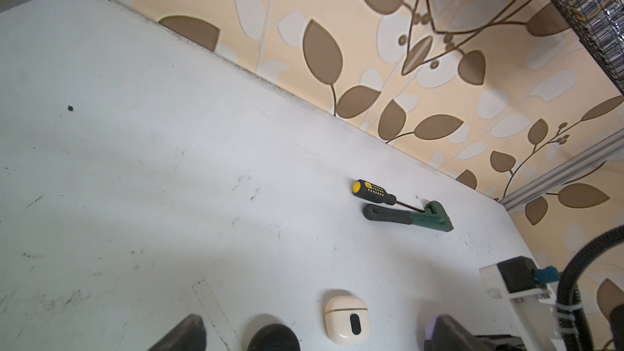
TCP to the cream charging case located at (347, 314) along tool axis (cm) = 10.9
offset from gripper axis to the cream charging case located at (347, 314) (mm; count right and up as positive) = +31, -131
